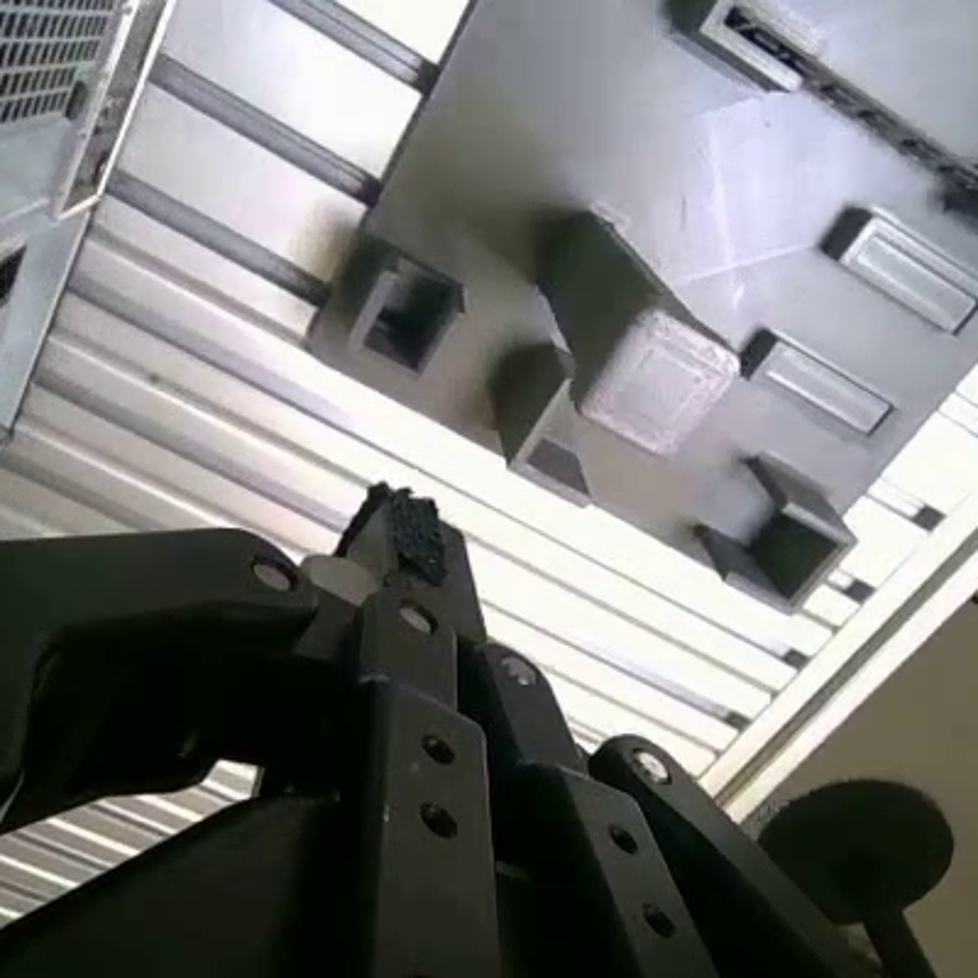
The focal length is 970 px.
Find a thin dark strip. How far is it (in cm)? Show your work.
Pixel: (138, 194)
Endpoints: (114, 181), (326, 297)
Size in pixels = sqrt((326 - 114)^2 + (297 - 181)^2) = 242 px
True size: about 8.2 cm
Depth = focal length * true size / size in pixels = 970 * 8.2 / 242 = 32.9 cm
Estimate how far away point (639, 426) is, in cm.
21.8
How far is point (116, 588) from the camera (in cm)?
9.1
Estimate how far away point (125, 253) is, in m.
0.34
